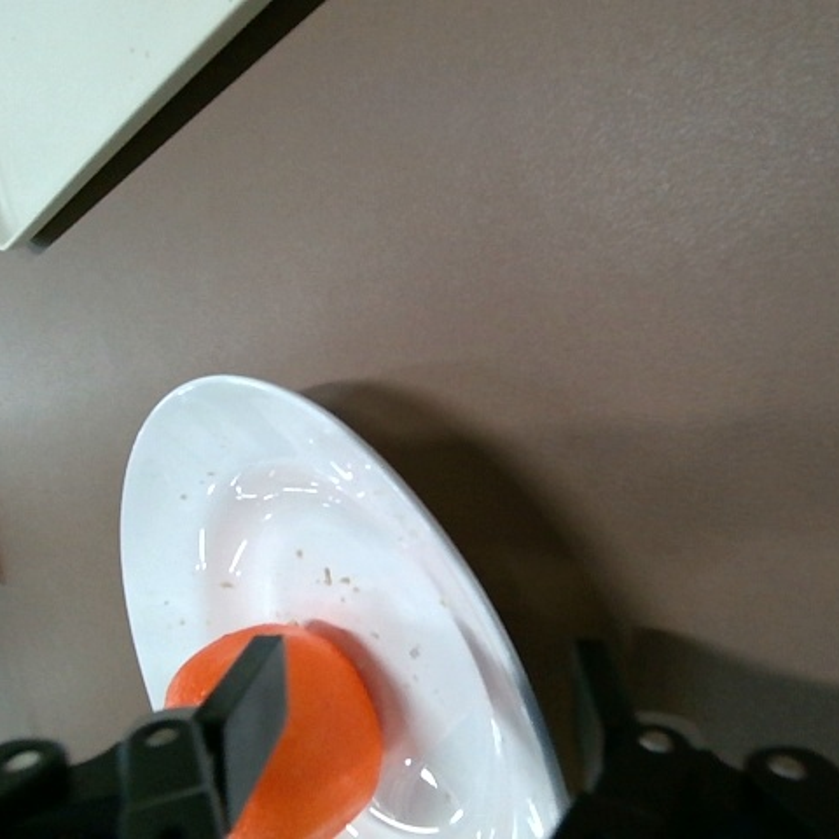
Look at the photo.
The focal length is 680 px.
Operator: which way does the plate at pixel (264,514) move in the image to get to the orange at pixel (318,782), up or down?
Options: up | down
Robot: down
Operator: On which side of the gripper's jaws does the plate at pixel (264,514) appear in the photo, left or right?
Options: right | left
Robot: left
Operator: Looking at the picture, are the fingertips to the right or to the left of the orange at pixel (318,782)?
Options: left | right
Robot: right
